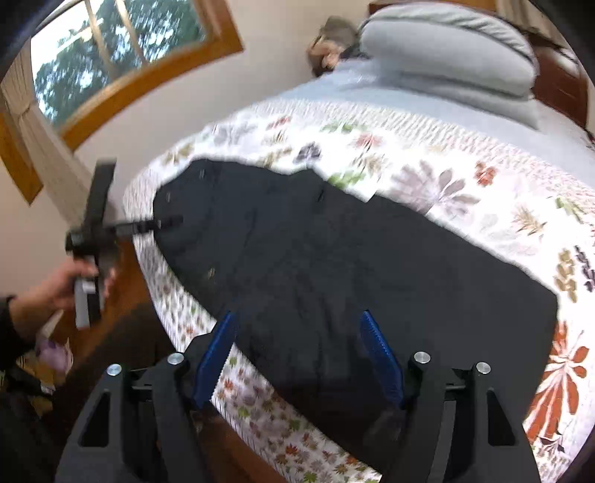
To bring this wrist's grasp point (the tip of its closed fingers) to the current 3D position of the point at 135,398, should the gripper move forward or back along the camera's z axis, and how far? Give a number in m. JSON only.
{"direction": "back", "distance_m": 0.076}

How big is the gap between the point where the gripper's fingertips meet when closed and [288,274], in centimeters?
9.5

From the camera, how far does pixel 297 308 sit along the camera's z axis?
198 millimetres

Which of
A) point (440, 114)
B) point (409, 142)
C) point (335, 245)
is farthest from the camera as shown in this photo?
point (440, 114)

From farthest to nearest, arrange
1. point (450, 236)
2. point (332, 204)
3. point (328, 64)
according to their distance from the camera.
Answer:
point (328, 64) > point (332, 204) > point (450, 236)

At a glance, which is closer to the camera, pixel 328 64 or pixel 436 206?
pixel 436 206

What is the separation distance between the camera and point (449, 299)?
0.457 feet

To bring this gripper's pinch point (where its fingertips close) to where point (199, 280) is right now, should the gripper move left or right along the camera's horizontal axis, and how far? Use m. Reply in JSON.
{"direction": "left", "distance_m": 0.122}

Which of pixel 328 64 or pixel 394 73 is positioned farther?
pixel 328 64

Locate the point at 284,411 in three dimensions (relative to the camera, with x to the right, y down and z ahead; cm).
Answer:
(-1.2, 15.1, 17.7)

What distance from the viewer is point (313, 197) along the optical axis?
0.961ft

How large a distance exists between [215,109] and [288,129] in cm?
100.9

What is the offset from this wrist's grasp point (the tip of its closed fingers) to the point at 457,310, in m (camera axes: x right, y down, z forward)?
(0.115, 0.005, 0.002)

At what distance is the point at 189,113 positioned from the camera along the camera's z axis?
1103 mm

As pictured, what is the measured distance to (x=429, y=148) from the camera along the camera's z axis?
1.326 ft

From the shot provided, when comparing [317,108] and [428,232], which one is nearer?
[428,232]

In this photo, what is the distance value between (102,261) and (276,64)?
182.8cm

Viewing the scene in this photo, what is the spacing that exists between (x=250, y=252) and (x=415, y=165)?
1.136ft

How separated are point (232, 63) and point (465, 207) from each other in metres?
1.622

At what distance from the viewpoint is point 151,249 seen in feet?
1.282

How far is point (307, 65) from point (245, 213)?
1970 mm

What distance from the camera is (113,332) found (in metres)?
0.285

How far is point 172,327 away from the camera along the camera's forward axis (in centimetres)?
27.4

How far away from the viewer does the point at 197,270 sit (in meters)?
0.275

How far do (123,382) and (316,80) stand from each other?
137.0 cm

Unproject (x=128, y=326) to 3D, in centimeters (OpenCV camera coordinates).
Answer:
(-28.8, 12.6, 29.4)

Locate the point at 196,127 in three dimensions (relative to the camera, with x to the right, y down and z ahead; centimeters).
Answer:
(-64.1, -79.2, 118.8)
